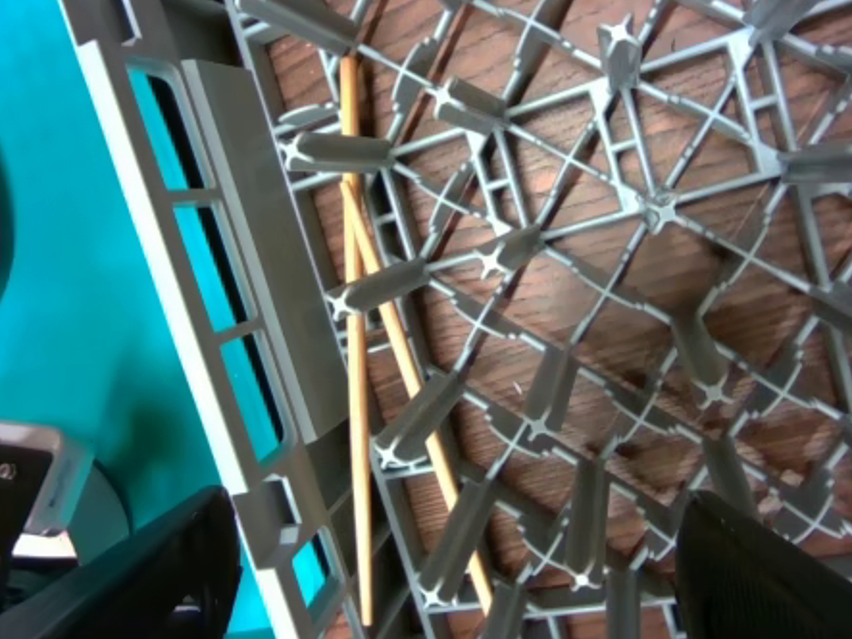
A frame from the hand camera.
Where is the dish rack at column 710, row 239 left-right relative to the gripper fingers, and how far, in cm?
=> Right by 10.1 cm.
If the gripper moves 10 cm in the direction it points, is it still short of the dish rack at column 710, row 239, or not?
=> Yes.
